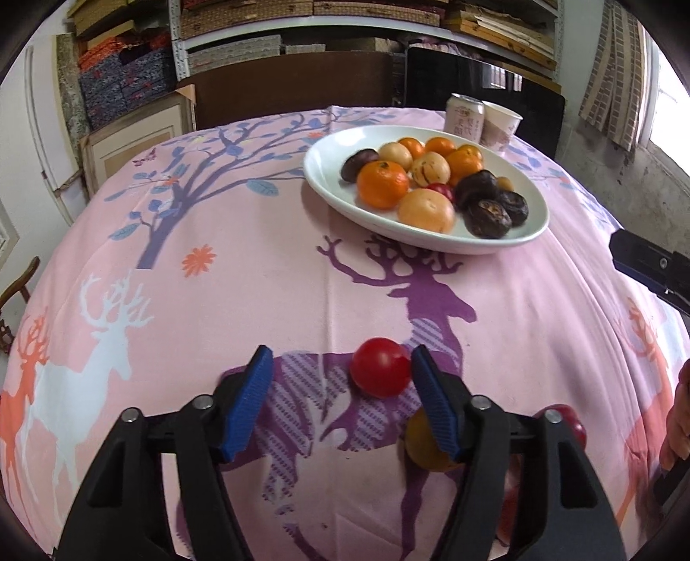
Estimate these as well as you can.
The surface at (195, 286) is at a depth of 177 millimetres.
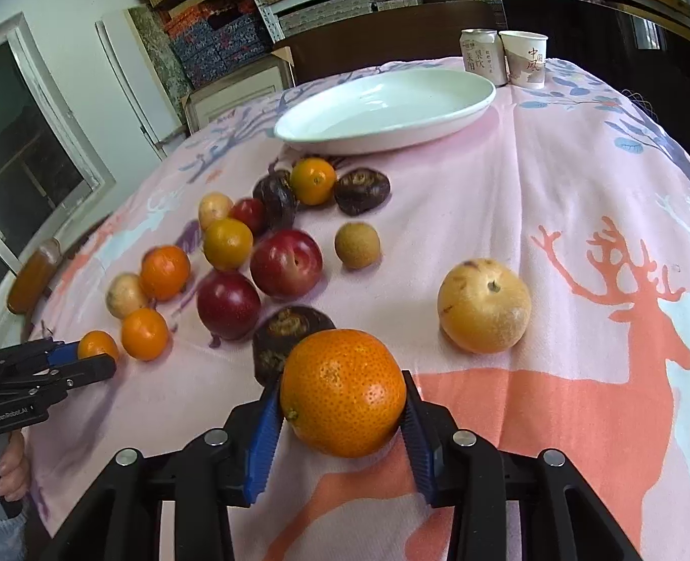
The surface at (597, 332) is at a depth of 110 millimetres.
